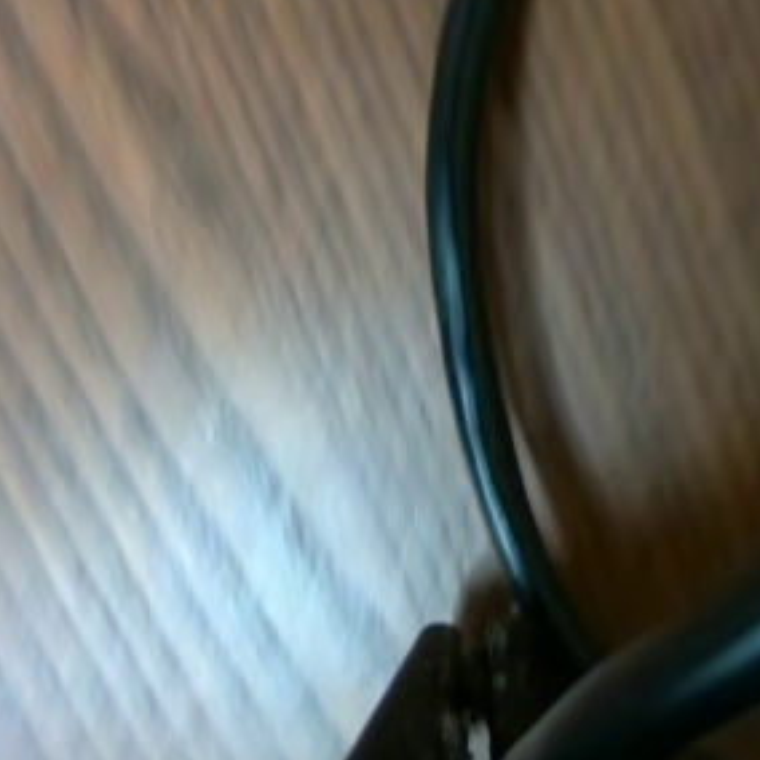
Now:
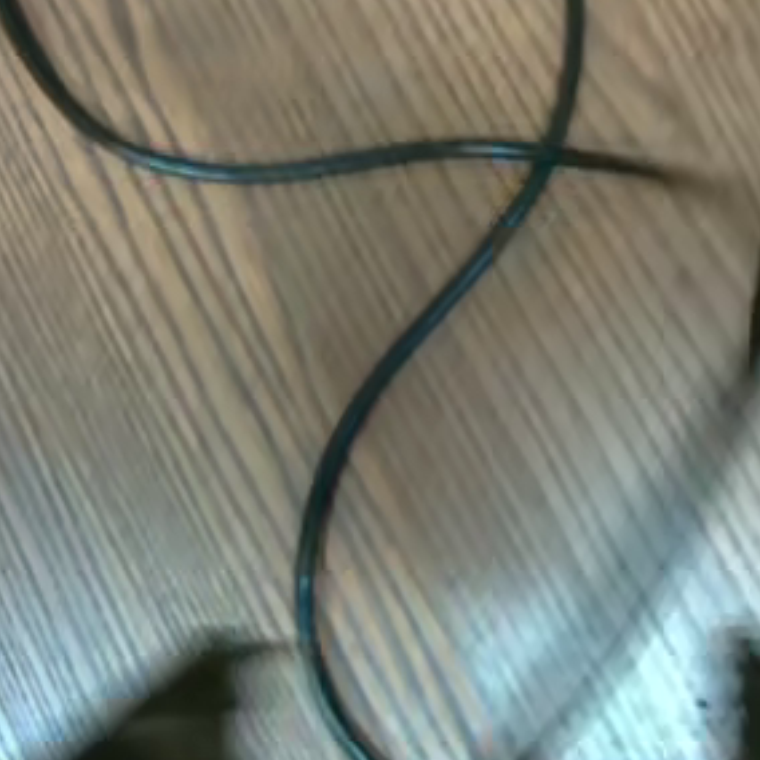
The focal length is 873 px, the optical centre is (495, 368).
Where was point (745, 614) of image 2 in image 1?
out of view
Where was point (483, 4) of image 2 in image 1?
out of view
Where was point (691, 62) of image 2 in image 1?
out of view
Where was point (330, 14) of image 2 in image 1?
out of view
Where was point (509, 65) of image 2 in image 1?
out of view
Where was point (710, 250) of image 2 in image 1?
out of view
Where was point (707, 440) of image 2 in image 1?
out of view
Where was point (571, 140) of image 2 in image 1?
out of view
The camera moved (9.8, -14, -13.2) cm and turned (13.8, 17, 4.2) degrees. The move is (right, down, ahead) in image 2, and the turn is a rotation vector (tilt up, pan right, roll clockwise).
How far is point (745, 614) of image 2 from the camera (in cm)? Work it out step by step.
In image 1: out of view, so can't triangulate
Depth ≈ 23.2 cm
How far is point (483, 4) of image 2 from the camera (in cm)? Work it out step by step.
In image 1: out of view, so can't triangulate
Depth ≈ 24.0 cm
